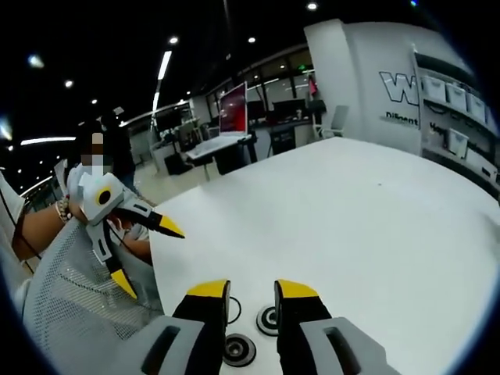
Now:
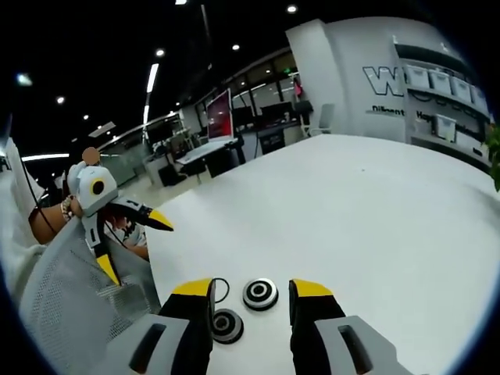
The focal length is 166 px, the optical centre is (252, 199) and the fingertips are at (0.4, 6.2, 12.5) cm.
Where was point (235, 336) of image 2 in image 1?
[248, 361]
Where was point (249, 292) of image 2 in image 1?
[264, 318]
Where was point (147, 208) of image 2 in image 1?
[157, 215]
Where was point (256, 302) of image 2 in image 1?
[271, 329]
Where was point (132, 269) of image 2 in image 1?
[138, 278]
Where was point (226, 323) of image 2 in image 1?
[240, 349]
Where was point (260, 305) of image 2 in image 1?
[275, 332]
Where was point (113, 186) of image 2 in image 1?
[120, 191]
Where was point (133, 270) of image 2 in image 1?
[138, 279]
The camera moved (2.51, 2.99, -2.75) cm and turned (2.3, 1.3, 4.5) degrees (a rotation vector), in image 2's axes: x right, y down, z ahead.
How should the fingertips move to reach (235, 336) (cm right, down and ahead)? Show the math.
Same point in image 1: (248, 361)
Lens distortion: too large to triangulate
Depth ≈ 13.3 cm
Right of the camera ≈ -1.8 cm
Down from the camera ≈ 14.7 cm
Offset = (right, down, depth) - fingertips = (-1.8, 14.7, 13.3) - (0.4, 6.2, 12.5) = (-2.2, 8.5, 0.8) cm
Between the fingers? no
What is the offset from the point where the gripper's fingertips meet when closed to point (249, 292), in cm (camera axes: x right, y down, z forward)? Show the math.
Same point in image 1: (264, 318)
Lens distortion: too large to triangulate
Depth ≈ 17.7 cm
Right of the camera ≈ -0.3 cm
Down from the camera ≈ 11.2 cm
Offset = (right, down, depth) - fingertips = (-0.3, 11.2, 17.7) - (0.4, 6.2, 12.5) = (-0.7, 5.0, 5.2) cm
Between the fingers? no
